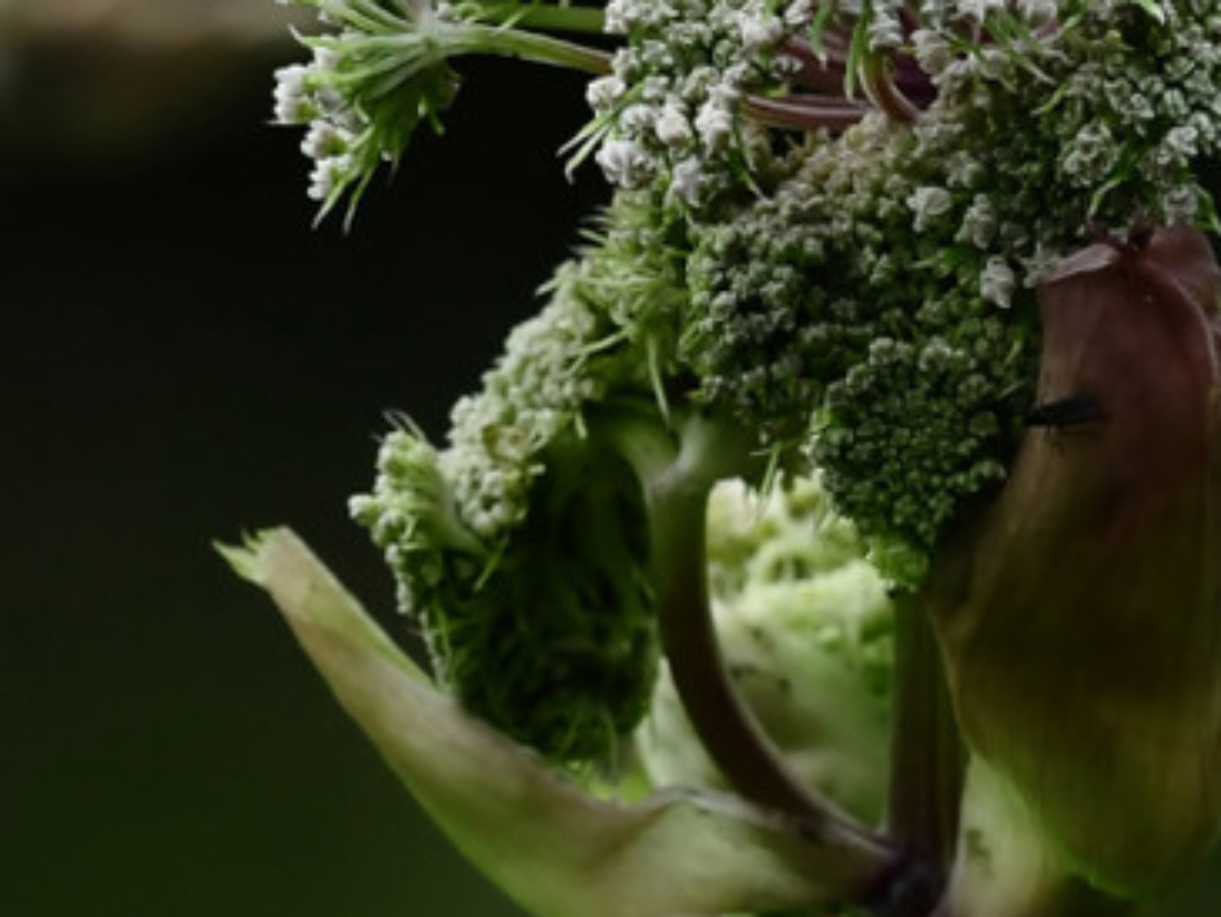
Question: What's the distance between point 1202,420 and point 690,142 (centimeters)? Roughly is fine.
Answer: 5

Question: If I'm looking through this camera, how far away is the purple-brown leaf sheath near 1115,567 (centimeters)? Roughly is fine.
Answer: 46

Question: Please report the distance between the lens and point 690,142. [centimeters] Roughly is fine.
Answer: 45

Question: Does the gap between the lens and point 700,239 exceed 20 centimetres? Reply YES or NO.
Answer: YES

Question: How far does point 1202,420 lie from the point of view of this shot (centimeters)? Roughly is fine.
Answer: 46

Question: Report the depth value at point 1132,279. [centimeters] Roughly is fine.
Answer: 46

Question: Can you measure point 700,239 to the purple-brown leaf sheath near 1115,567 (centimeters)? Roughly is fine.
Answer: 5

